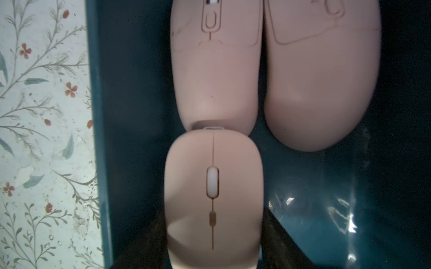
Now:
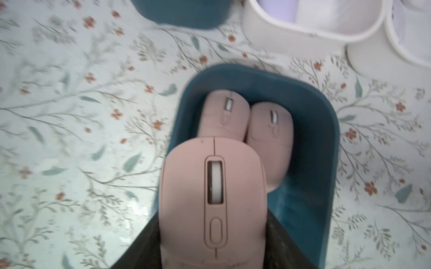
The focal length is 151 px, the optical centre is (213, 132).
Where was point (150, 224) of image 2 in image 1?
on the gripper
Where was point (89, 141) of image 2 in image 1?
[54, 138]
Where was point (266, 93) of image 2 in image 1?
out of view
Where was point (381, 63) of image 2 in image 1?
out of view
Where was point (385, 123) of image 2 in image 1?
out of view
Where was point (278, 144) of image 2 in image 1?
[346, 31]
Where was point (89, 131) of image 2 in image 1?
[50, 125]
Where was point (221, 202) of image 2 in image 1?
moved
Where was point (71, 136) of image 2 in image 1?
[35, 137]
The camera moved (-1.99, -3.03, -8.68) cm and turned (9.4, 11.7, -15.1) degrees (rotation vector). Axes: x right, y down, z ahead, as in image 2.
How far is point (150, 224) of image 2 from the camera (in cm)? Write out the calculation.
Match in image 1: it moves with the camera, so can't triangulate
Depth ≈ 6.9 cm
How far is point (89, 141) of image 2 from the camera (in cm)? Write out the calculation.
Match in image 1: (54, 138)
Lens distortion: small
Without the rotation = (54, 138) rotated by (-9.4, -11.7, 15.1) degrees = (-27, 109)
Shift in x = -27 - 89 = -116 px
Pixels from centre = -27 - 213 = -240 px
Depth = (focal length * move right - pixels from centre * move ahead) / shift = (151 * (-1.99) - (-240) * (-8.68)) / (-116) = (-300.49 - 2083.2) / (-116) = -2383.69 / (-116) = 20.5 cm
